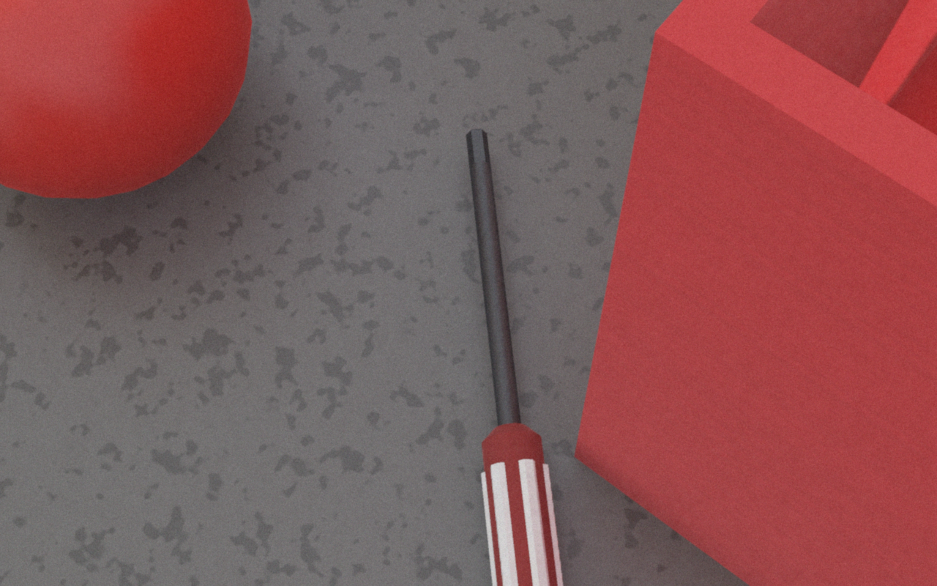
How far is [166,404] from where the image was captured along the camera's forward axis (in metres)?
0.334

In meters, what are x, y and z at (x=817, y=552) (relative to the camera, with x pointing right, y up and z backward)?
(0.068, -0.051, -0.272)

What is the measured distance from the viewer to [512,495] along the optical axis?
12.18 inches

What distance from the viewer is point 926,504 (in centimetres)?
22.4

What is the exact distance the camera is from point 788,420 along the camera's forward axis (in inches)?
9.22

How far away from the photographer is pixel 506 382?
1.066ft

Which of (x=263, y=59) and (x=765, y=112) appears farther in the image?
(x=263, y=59)

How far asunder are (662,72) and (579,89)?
19.3cm

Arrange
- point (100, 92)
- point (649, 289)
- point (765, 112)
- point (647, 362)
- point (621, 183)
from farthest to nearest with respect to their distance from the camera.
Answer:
point (621, 183) > point (100, 92) > point (647, 362) > point (649, 289) > point (765, 112)

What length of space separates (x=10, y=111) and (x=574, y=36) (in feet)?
0.499

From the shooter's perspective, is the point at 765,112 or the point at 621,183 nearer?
the point at 765,112

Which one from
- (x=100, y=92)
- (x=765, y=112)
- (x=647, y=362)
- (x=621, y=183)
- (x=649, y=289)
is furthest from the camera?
(x=621, y=183)

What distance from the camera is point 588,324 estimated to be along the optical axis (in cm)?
34.2

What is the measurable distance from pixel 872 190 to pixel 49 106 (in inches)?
7.63

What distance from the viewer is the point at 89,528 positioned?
0.322 m

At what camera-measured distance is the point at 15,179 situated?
0.320m

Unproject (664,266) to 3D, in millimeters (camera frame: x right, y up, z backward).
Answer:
(31, 4, -221)

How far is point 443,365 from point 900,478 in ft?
0.452

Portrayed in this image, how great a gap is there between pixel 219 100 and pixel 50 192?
4.5 cm

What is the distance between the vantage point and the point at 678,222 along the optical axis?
0.207 meters

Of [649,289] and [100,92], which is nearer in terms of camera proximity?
[649,289]

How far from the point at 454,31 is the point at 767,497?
0.553ft

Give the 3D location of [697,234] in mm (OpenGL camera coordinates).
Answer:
(34, 9, -206)
